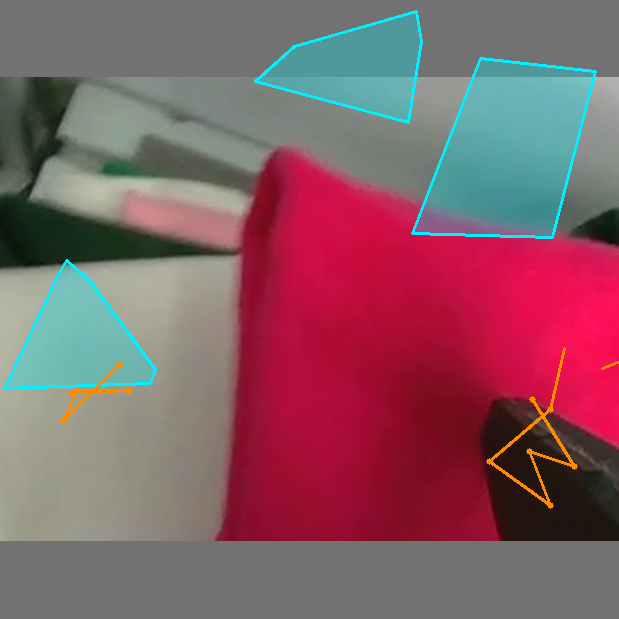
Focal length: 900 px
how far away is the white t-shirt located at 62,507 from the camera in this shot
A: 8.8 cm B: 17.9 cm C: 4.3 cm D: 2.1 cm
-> B
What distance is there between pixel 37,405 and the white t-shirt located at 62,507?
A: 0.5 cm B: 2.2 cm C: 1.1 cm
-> B
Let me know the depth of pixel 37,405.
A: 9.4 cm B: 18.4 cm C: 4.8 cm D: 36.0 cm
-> B
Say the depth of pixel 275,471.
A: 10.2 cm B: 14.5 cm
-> B
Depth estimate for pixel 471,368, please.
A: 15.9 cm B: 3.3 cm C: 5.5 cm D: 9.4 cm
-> A
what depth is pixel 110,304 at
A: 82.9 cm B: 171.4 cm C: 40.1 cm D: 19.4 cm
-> D
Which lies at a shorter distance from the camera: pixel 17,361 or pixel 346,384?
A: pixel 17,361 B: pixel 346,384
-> B
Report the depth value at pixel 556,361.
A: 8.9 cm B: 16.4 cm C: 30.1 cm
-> B
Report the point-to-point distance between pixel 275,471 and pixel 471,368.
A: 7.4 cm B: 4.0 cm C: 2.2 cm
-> B
